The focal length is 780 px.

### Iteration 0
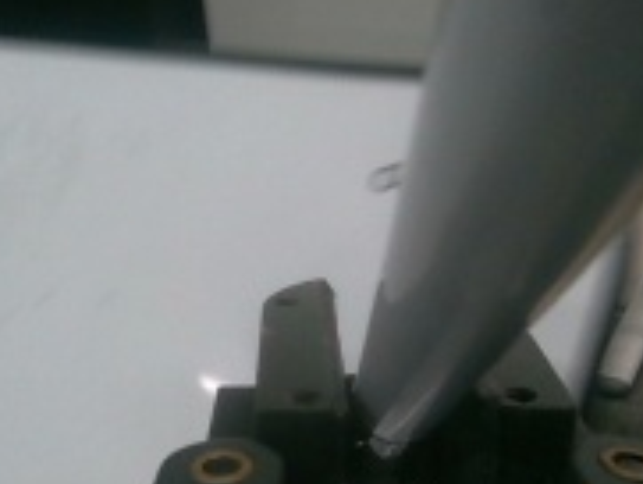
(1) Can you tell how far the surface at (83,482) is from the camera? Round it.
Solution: 14 centimeters
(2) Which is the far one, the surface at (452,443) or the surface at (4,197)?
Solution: the surface at (4,197)
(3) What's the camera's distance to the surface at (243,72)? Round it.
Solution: 16 centimeters

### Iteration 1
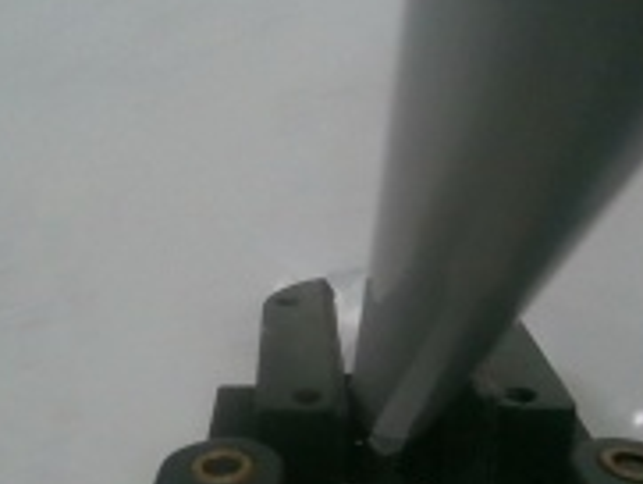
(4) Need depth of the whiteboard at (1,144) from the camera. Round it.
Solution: 19 centimeters
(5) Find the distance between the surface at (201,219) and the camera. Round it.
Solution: 15 centimeters
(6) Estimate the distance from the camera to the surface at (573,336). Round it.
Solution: 11 centimeters
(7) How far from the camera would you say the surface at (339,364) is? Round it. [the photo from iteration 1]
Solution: 9 centimeters
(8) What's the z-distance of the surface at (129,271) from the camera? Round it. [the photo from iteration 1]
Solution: 16 centimeters
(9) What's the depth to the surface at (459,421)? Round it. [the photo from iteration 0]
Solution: 8 centimeters
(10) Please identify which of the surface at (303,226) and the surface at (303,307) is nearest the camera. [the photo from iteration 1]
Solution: the surface at (303,307)
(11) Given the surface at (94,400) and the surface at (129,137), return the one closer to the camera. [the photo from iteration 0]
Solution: the surface at (94,400)
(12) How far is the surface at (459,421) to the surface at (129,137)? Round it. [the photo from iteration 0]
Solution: 11 centimeters
